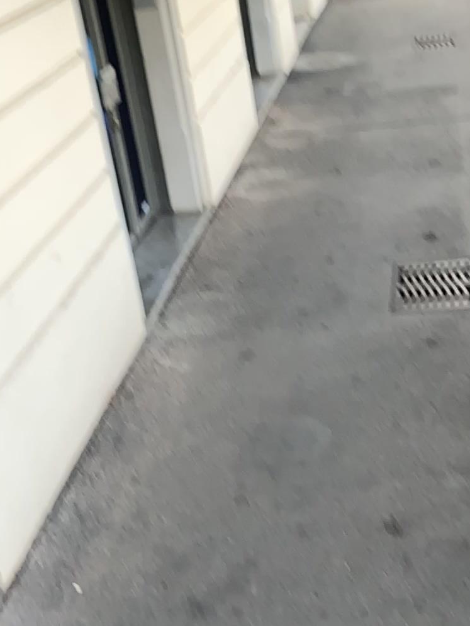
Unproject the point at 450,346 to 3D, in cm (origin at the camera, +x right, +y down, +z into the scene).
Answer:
(93, 15, 438)

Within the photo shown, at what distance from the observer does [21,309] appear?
12.0ft

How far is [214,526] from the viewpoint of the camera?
353cm

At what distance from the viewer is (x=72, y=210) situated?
165 inches

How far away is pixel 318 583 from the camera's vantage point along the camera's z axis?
3212 mm

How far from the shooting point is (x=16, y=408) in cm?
358

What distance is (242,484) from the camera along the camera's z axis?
12.2 ft

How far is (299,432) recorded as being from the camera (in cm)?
398

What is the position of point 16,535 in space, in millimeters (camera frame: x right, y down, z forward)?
(-745, 756, 3540)

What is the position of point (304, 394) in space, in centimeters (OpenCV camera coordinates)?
(29, 33, 422)

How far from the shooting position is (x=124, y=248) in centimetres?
490

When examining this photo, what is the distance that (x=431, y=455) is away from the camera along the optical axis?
12.2 ft
